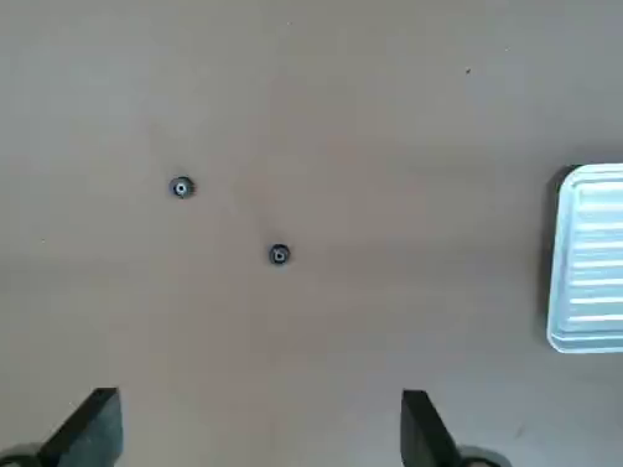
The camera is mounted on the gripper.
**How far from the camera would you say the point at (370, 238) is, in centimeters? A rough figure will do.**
49

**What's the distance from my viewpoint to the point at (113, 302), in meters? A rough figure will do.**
0.49

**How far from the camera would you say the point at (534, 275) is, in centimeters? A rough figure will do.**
51

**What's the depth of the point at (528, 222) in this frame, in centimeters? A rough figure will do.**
49

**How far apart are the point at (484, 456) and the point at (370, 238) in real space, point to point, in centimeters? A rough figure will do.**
39

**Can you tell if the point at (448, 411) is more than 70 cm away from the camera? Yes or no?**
No.

